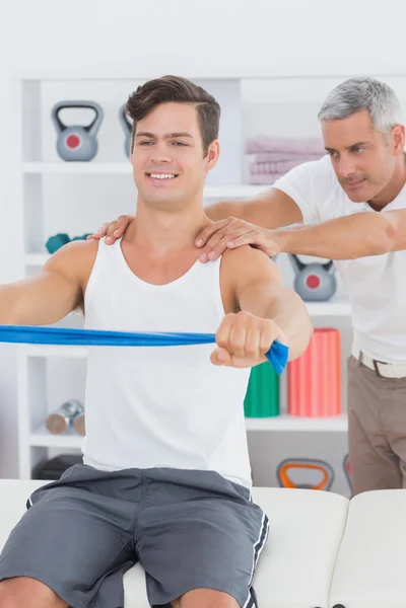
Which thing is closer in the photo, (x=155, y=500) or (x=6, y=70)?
(x=155, y=500)

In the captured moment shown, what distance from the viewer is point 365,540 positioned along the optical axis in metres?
2.13

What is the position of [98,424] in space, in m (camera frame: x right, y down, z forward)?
(-0.21, 0.25, 2.00)

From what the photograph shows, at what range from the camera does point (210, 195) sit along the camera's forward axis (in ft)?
12.1

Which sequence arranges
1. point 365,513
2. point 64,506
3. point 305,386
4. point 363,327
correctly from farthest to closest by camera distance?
point 305,386, point 363,327, point 365,513, point 64,506

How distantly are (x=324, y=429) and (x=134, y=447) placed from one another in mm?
1919

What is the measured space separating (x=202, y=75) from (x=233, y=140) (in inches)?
11.4

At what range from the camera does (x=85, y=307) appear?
2.11 m

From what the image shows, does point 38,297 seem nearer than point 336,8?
Yes

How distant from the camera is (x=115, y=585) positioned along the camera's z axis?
181cm

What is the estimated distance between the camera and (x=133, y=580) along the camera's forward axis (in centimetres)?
185

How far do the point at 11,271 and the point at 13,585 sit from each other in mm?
2657

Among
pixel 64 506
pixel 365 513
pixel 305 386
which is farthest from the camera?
pixel 305 386

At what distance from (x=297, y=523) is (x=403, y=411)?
0.59m

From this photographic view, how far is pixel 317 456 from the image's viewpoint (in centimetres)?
425

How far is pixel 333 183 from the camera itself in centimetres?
274

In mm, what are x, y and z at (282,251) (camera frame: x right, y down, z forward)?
(196, -129, 2387)

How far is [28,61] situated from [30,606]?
2.98 metres

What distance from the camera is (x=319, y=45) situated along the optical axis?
4023 mm

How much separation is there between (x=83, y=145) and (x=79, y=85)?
51 cm

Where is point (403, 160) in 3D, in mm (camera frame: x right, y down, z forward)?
(542, -389, 2625)

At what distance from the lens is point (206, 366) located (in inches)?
78.2

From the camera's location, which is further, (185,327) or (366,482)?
(366,482)
